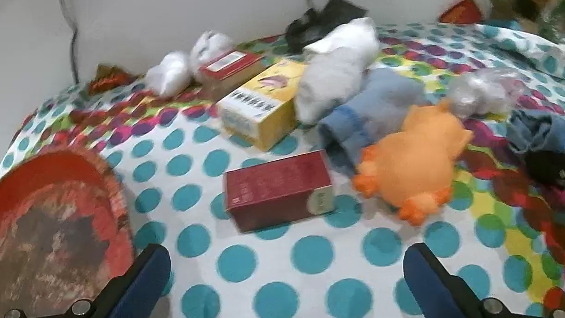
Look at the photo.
Given that the orange toy animal won't move, must the dark red box near x=279, y=190 go left or right to reach it? right
The dark red box near x=279, y=190 narrower than 9cm? yes
depth check: moving the orange toy animal to the small red box near x=229, y=67, does it go closer to the camera or farther from it? farther
To get to the orange toy animal in this view, which way must the yellow box near x=263, y=109 slide, left or right? right
